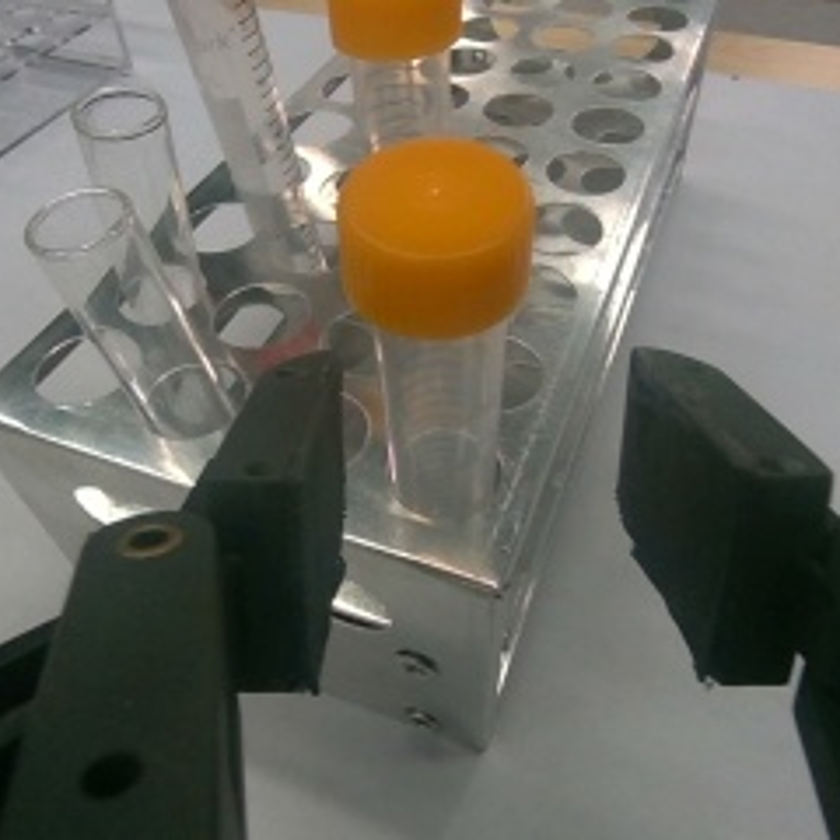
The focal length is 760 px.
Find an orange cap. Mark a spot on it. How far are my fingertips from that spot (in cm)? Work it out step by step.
Where the fingertips would meet: at (489, 464), depth ≈ 11.2 cm
Orange cap: at (439, 197), depth ≈ 7.8 cm
Forward = object depth - fingertip depth = 7.8 - 11.2 = -3.4 cm
Right of the fingertips ≈ -0.8 cm
Down from the fingertips ≈ -2.9 cm
Straight-line distance = sqrt(forward^2 + right^2 + down^2) = sqrt((-3.4)^2 + (-0.8)^2 + (-2.9)^2) = 4.5 cm
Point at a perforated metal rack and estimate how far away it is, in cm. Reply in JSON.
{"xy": [575, 71], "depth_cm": 21.3}
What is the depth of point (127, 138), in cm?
12.2
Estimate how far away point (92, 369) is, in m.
0.144
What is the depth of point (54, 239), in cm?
10.8
